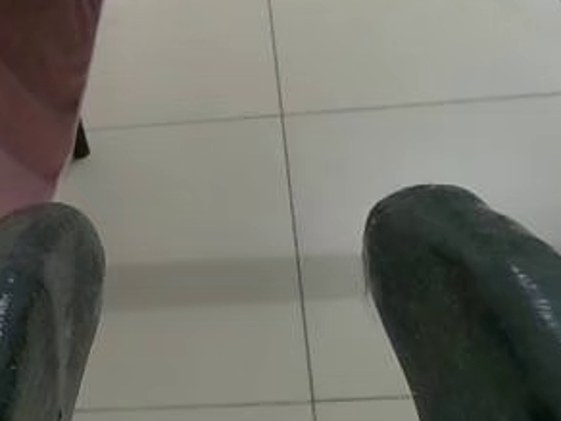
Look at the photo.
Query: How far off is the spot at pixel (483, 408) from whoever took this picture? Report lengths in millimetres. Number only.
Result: 75
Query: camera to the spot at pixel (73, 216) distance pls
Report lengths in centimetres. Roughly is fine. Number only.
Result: 9
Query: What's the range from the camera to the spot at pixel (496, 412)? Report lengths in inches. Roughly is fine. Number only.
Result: 3
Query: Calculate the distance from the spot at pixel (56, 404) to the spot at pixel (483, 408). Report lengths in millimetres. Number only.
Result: 40
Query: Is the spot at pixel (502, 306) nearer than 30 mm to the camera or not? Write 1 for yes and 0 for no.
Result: 0
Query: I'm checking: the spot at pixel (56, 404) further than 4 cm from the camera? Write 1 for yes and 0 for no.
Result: 1
